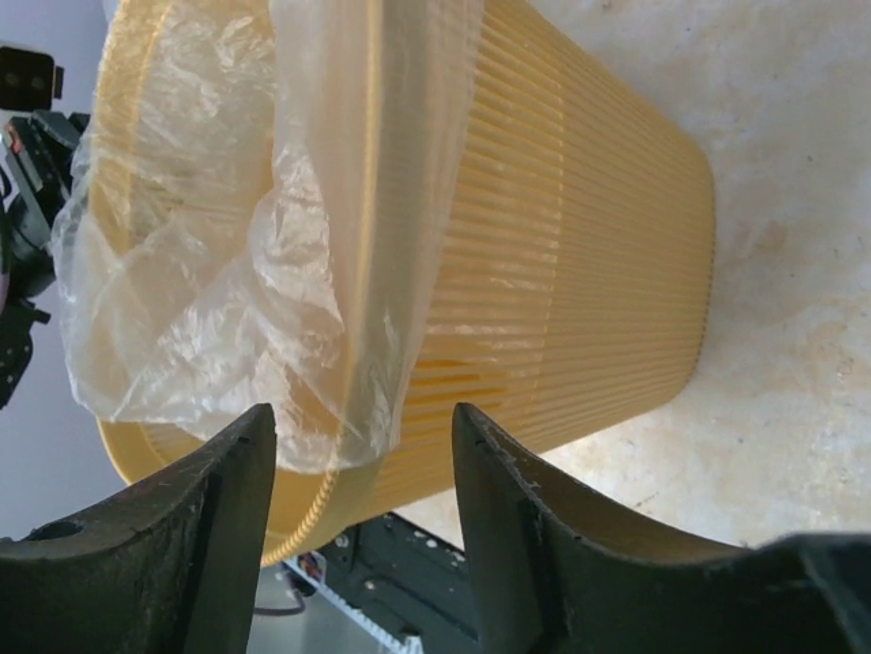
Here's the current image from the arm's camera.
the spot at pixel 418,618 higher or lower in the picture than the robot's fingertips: Lower
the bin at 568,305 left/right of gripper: Right
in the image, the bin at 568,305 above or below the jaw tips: Above
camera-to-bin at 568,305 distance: 0.245m
